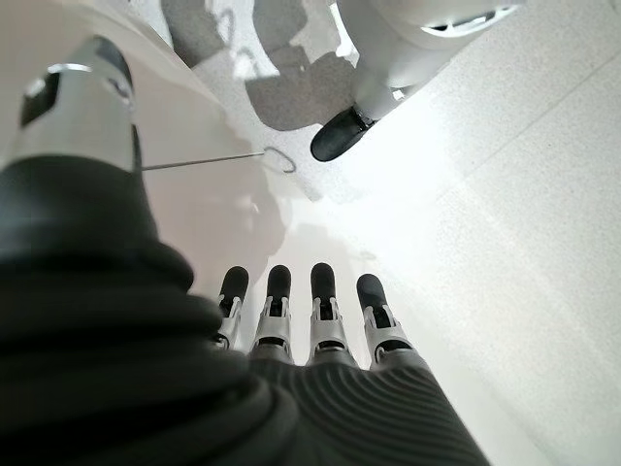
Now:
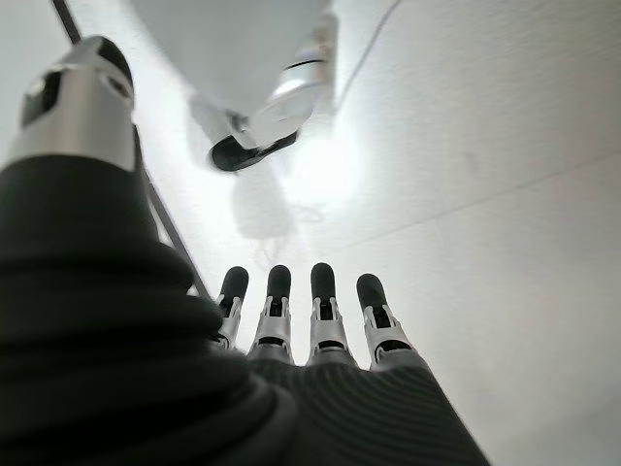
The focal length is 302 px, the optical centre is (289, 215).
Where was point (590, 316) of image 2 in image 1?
out of view
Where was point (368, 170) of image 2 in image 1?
[483, 64]
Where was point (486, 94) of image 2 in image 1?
out of view
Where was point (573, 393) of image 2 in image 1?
out of view
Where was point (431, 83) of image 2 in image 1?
out of view
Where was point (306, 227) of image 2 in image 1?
[432, 156]
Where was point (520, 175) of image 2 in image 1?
out of view
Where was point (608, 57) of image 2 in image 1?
out of view
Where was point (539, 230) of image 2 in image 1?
out of view
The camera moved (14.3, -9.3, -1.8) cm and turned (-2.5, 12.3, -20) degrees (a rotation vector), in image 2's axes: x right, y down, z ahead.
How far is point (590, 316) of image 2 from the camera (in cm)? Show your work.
In image 1: out of view, so can't triangulate
Estimated depth ≈ 80.5 cm
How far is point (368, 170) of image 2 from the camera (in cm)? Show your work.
In image 1: (483, 64)
Lens distortion: too large to triangulate
Estimated depth ≈ 67.8 cm
